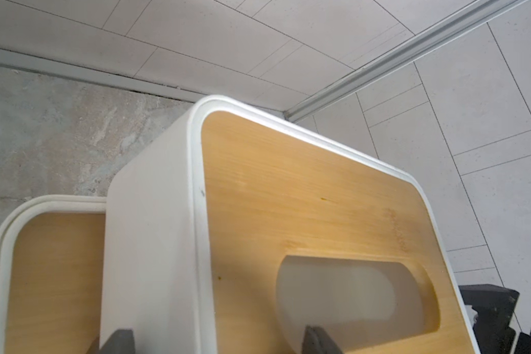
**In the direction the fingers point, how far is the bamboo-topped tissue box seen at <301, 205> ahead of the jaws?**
It's 1.4 in.

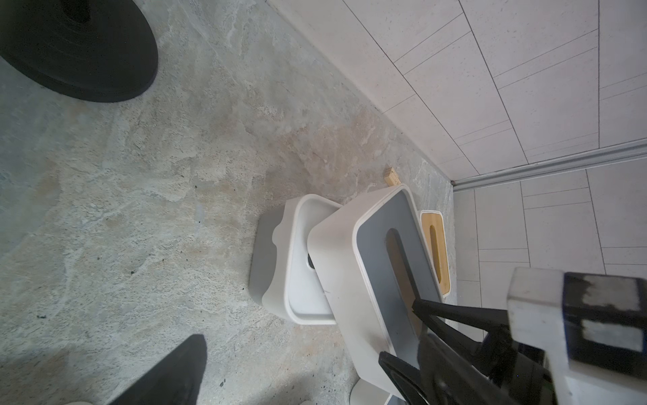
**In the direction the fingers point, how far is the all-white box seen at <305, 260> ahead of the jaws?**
It's 4.8 in.

